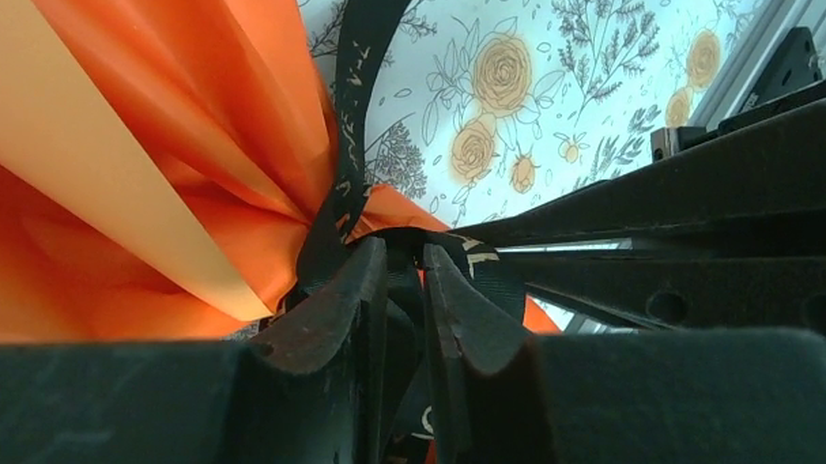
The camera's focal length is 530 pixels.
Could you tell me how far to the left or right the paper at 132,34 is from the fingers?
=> 0.07 m left.
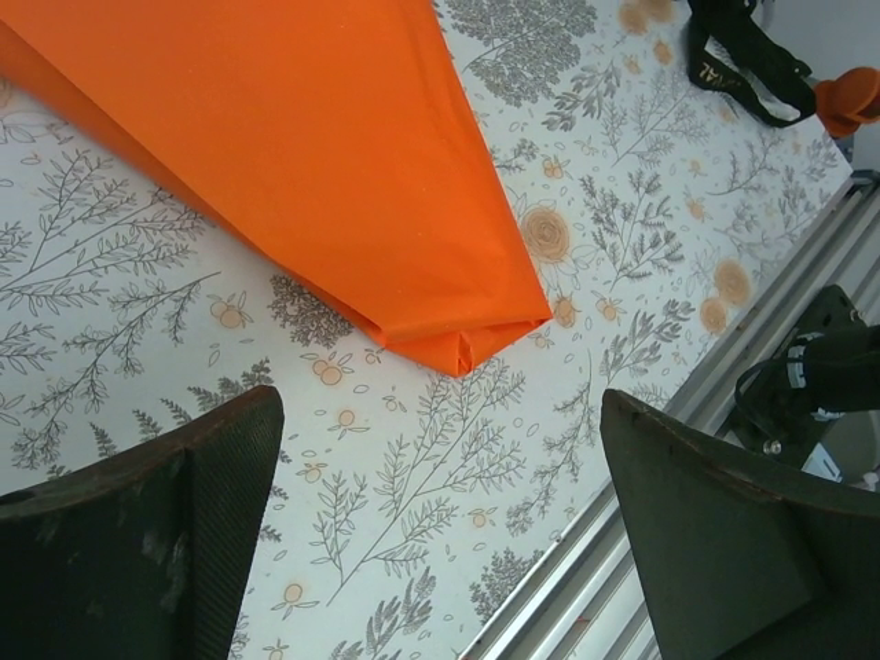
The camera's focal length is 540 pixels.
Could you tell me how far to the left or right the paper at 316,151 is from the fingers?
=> 0.06 m left.
